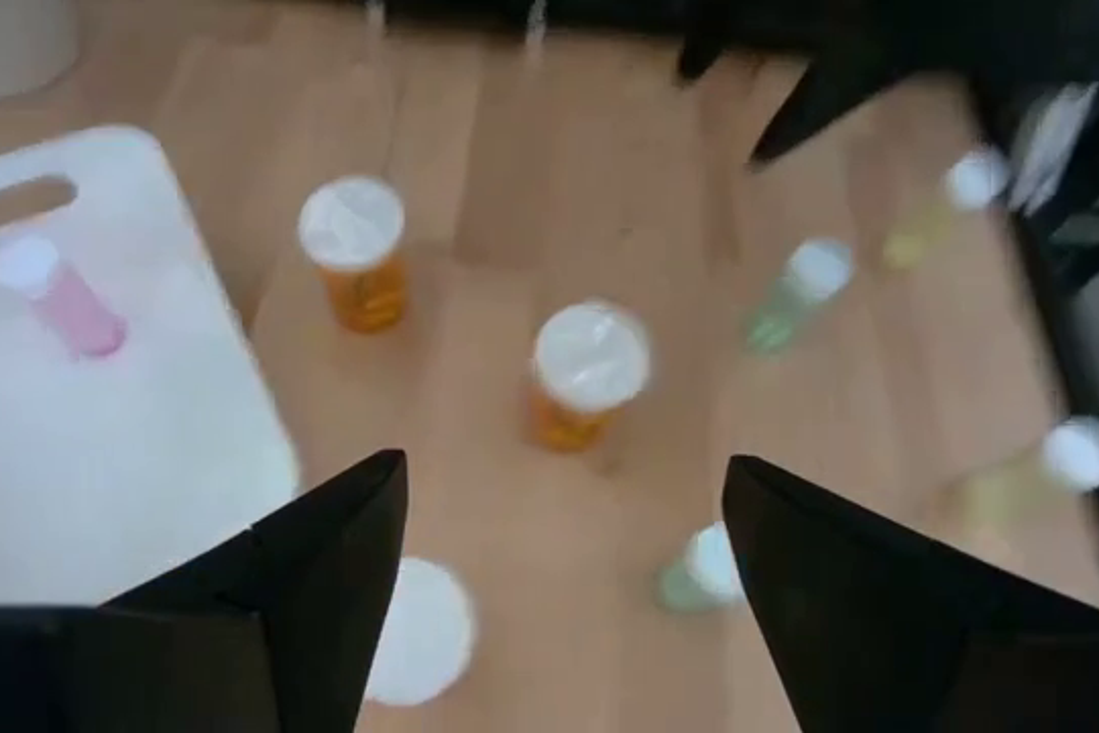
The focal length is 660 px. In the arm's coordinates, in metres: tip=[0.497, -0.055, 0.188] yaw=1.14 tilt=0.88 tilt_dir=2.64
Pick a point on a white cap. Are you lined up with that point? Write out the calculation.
White cap: at (412, 630)
Going straight down, the gripper lands at: (495, 650)
Gap right in the image ≈ -0.031 m
Gap up in the image ≈ -0.003 m
Image right, in the arm's axes = (cos(yaw), sin(yaw)) = (cos(1.14), sin(1.14)) = (0.418, 0.909)
Image up, in the arm's axes = (-sin(yaw), cos(yaw)) = (-0.909, 0.418)
Move = gap right × image right + gap up × image up = -0.031 × (0.418, 0.909) + (-0.003) × (-0.909, 0.418) = (-0.010, -0.029) m
New position = tip + move = (0.497, -0.055) + (-0.010, -0.029) = (0.487, -0.084) m
Distance to move = √((-0.010)² + (-0.029)²) = 0.031 m
Lined up (within 0.02 m)? 0.031 ≥ 0.02, so no
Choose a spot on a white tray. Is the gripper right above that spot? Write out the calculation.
White tray: at (37, 448)
Going straight down, the gripper lands at: (495, 650)
Gap right in the image ≈ -0.205 m
Gap up in the image ≈ 0.078 m
Image right, in the arm's axes = (cos(yaw), sin(yaw)) = (cos(1.14), sin(1.14)) = (0.418, 0.909)
Image up, in the arm's axes = (-sin(yaw), cos(yaw)) = (-0.909, 0.418)
Move = gap right × image right + gap up × image up = -0.205 × (0.418, 0.909) + 0.078 × (-0.909, 0.418) = (-0.157, -0.154) m
New position = tip + move = (0.497, -0.055) + (-0.157, -0.154) = (0.340, -0.209) m
Distance to move = √((-0.157)² + (-0.154)²) = 0.220 m
Lined up (within 0.02 m)? 0.220 ≥ 0.02, so no
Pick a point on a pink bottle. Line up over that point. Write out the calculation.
Pink bottle: at (58, 296)
Going straight down, the gripper lands at: (495, 650)
Gap right in the image ≈ -0.188 m
Gap up in the image ≈ 0.126 m
Image right, in the arm's axes = (cos(yaw), sin(yaw)) = (cos(1.14), sin(1.14)) = (0.418, 0.909)
Image up, in the arm's axes = (-sin(yaw), cos(yaw)) = (-0.909, 0.418)
Move = gap right × image right + gap up × image up = -0.188 × (0.418, 0.909) + 0.126 × (-0.909, 0.418) = (-0.193, -0.118) m
New position = tip + move = (0.497, -0.055) + (-0.193, -0.118) = (0.304, -0.173) m
Distance to move = √((-0.193)² + (-0.118)²) = 0.226 m
Lined up already (within 0.02 m)? 0.226 ≥ 0.02, so no
